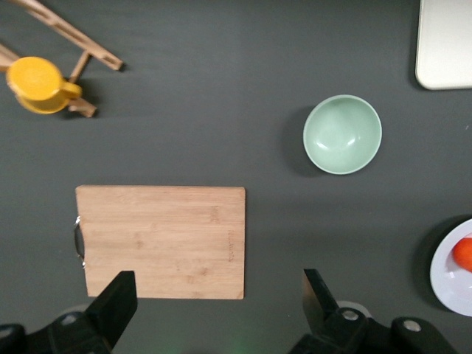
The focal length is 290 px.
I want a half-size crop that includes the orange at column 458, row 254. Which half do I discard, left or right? Left.
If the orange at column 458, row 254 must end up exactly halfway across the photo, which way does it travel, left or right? Left.
